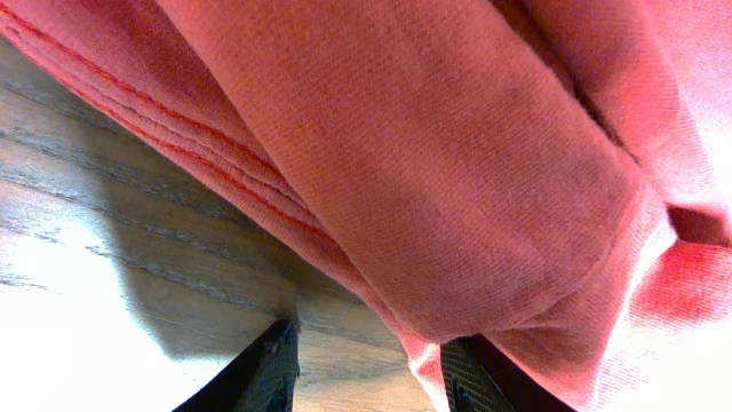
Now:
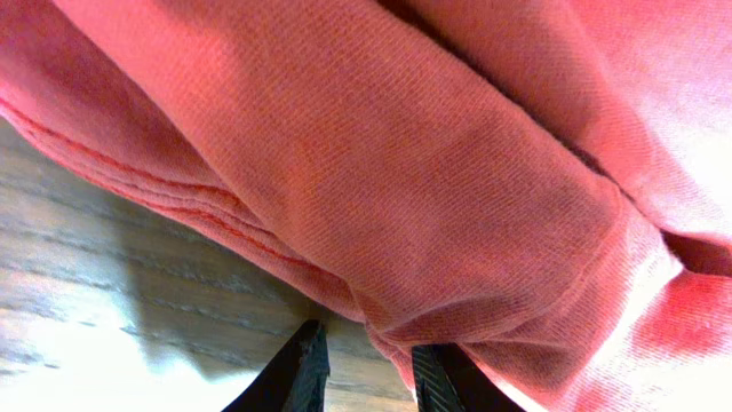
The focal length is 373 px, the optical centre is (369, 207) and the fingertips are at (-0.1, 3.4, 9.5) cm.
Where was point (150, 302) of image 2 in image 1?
[123, 221]
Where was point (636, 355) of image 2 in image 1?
[632, 323]
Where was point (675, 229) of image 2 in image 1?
[675, 198]
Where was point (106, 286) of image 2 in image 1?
[72, 198]
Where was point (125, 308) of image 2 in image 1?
[92, 225]
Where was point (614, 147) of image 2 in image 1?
[643, 100]
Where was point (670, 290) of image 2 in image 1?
[665, 259]
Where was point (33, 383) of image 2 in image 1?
out of view
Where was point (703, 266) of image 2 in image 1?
[695, 235]
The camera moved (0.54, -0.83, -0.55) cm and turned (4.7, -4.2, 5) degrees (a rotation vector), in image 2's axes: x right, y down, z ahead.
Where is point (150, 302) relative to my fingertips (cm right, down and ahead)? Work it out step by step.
Match in image 1: (123, 221)
Lens distortion: small
Corrected for the turn = (123, 221) rotated by (-4.7, 4.2, -5) degrees = (162, 270)
Shift in y = 270 - 302 = -32 px
Pixels from centre = 270 - 207 = 63 px
Depth = (focal length · move down - pixels from centre · move ahead) / shift = (373 · (-0.83) - 63 · (-0.55)) / (-32) = (-309.59 - (-34.65)) / (-32) = -274.94 / (-32) = 8.6 cm
Right of the camera = (x - centre x) · depth / focal length = (150 - 369) · 8.6 / 373 = -5.0 cm
Down from the camera = (y - centre y) · depth / focal length = (302 - 207) · 8.6 / 373 = 2.2 cm
Offset = (right, down, depth) - fingertips = (-5.0, 2.2, 8.6) - (-0.1, 3.4, 9.5) = (-4.9, -1.2, -0.9) cm
Between the fingers? no
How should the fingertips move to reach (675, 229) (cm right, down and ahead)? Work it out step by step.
Match in image 1: (675, 198)
Lens distortion: small
Corrected for the turn = (675, 198) rotated by (-4.7, 4.2, -5) degrees = (722, 199)
Shift in x = 722 - 675 = 47 px
Pixels from centre = 722 - 369 = 353 px
Depth = (focal length · move right - pixels from centre · move ahead) / shift = (373 · 0.54 - 353 · (-0.55)) / 47 = (201.42 - (-194.15)) / 47 = 395.57 / 47 = 8.4 cm
Right of the camera = (x - centre x) · depth / focal length = (675 - 369) · 8.4 / 373 = 6.9 cm
Down from the camera = (y - centre y) · depth / focal length = (229 - 207) · 8.4 / 373 = 0.5 cm
Offset = (right, down, depth) - fingertips = (6.9, 0.5, 8.4) - (-0.1, 3.4, 9.5) = (7.0, -2.9, -1.1) cm
Between the fingers? no
